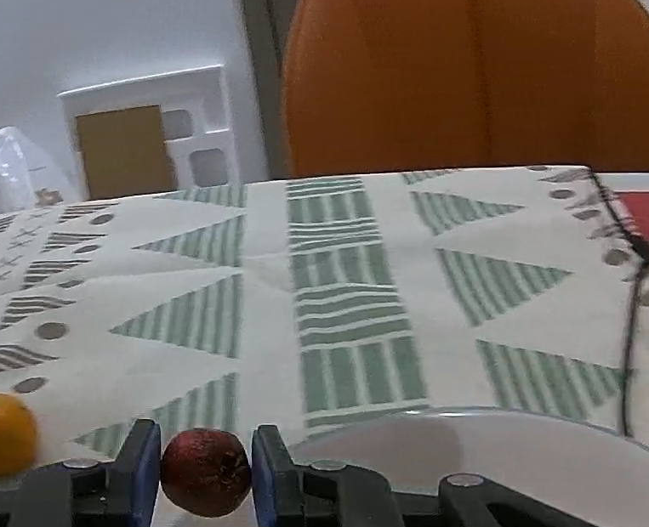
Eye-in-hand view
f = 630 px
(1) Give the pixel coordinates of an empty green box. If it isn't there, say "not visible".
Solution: not visible
(2) white plate visible?
Solution: Yes.
(3) Is the small dark red fruit more distant from the camera than 6 centimetres? If it isn't there, say "not visible".
Solution: Yes.
